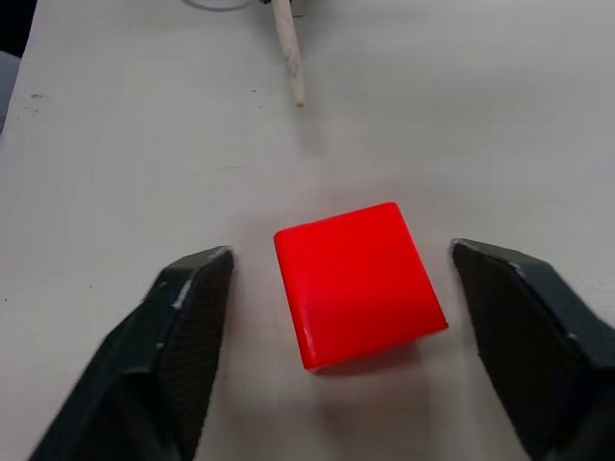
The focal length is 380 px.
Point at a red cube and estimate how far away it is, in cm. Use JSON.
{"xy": [359, 292], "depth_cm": 8.1}
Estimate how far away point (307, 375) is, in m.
0.092
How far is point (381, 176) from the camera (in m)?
0.117
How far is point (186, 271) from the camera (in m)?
0.077
